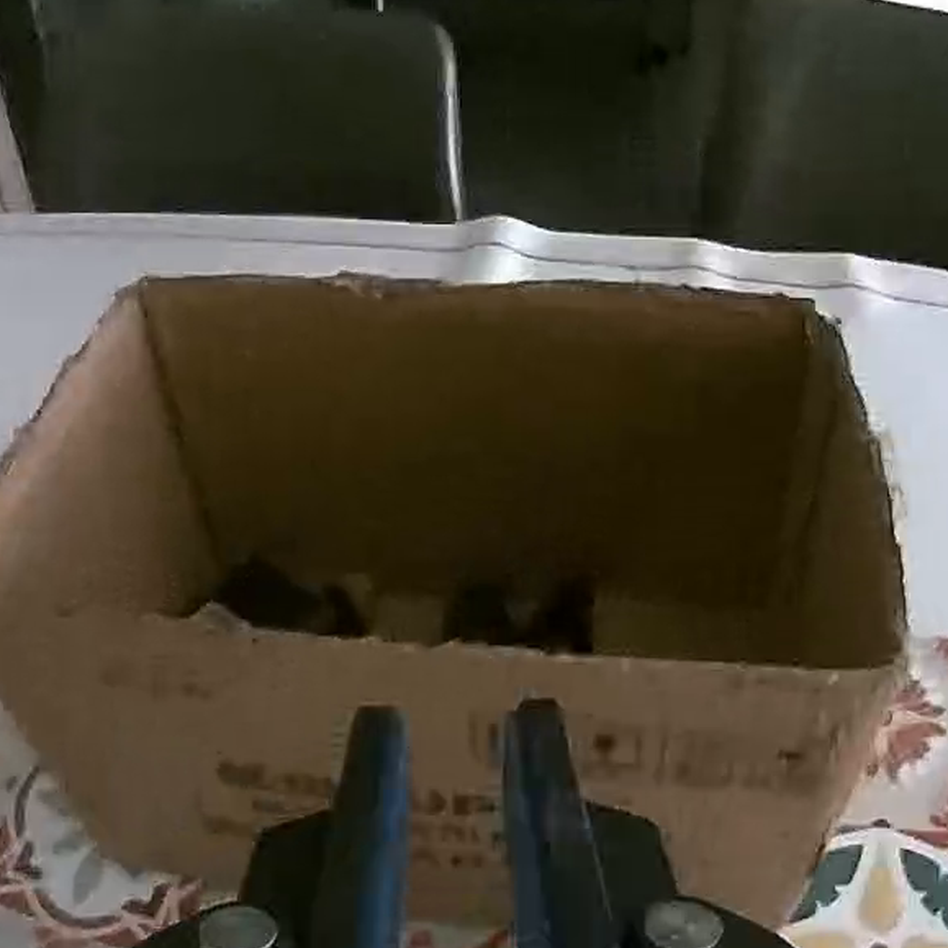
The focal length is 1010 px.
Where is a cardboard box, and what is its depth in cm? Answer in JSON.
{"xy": [667, 446], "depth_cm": 34.2}
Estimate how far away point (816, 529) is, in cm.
30.2
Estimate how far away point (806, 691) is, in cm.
19.6
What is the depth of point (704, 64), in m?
1.542
